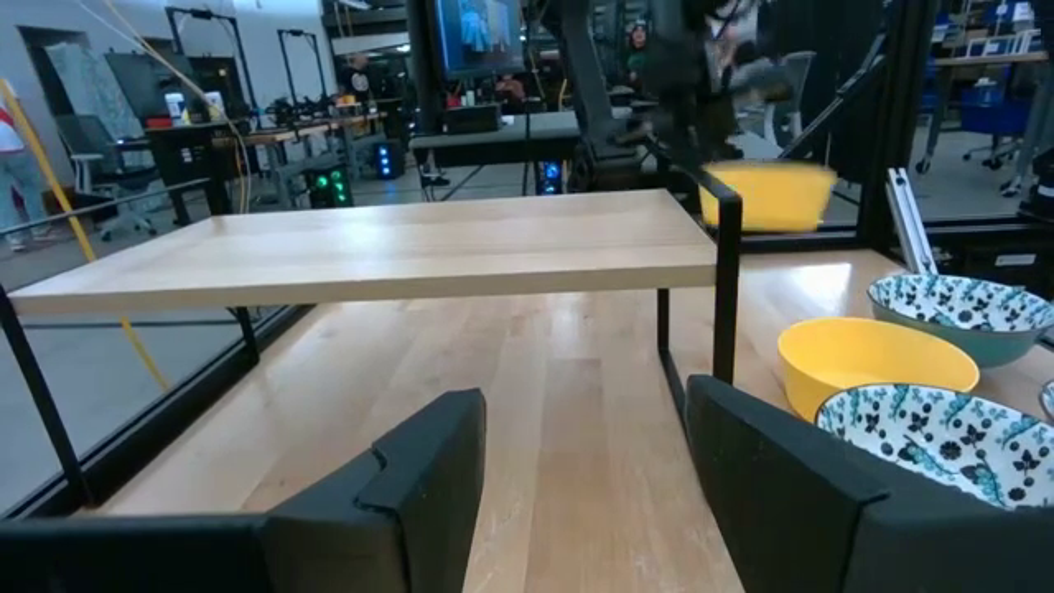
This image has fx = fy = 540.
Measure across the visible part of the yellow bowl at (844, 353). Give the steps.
Physical size ≈ 11.8 cm
Edge pixels: (784, 375), (949, 344)
Apparent size = √((949 - 784)² + (375 - 344)²) = 168 px
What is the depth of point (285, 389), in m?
0.492
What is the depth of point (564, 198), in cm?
44.2
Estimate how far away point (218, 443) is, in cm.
41.9
